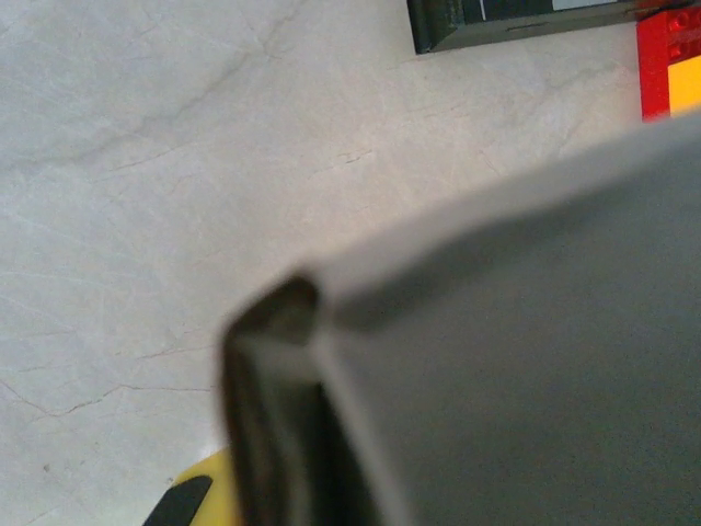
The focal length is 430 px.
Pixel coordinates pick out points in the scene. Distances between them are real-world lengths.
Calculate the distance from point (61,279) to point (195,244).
around 0.07 m

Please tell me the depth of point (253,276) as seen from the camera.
around 0.23 m

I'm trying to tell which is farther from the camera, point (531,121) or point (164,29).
point (531,121)

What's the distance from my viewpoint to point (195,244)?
around 0.23 m

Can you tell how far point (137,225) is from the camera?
around 0.22 m

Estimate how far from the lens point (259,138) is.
around 0.23 m

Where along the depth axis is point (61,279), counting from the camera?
around 0.21 m

